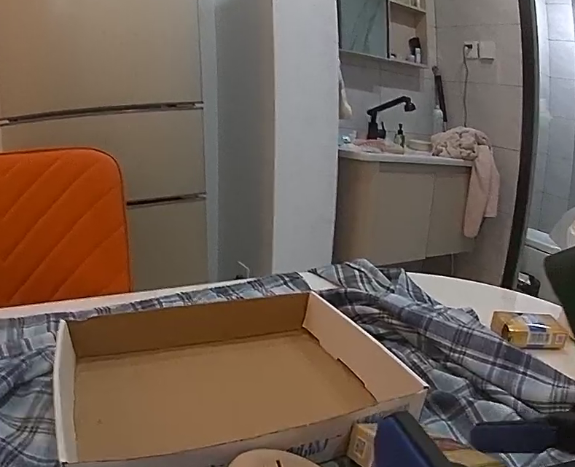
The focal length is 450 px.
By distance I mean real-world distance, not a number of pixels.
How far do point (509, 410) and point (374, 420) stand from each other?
0.13 metres

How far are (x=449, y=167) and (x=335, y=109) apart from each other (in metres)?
0.62

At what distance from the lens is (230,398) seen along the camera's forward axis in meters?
0.33

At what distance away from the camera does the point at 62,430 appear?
21.7cm

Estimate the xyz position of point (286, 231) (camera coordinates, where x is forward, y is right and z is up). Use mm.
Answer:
(1466, -4, 7)

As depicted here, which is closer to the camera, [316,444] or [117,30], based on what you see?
[316,444]

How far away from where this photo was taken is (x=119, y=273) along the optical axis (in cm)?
53.8

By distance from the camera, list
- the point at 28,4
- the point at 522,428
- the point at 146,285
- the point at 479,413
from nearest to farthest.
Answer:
the point at 522,428 → the point at 479,413 → the point at 28,4 → the point at 146,285

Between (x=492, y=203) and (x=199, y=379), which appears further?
(x=492, y=203)

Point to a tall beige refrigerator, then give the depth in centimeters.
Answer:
[101,38], 97.3 centimeters

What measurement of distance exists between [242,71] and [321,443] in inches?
56.23

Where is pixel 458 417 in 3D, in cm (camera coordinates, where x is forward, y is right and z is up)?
(32.1, 14.4, -14.0)

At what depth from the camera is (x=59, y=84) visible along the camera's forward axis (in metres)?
0.95

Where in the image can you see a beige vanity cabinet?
[395,204]

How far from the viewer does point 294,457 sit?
9.37 inches

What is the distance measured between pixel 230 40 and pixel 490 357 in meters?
1.47

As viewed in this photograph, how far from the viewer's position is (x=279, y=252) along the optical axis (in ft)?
4.83

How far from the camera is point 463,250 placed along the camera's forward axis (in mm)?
1989

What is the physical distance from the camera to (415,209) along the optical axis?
172.9 cm
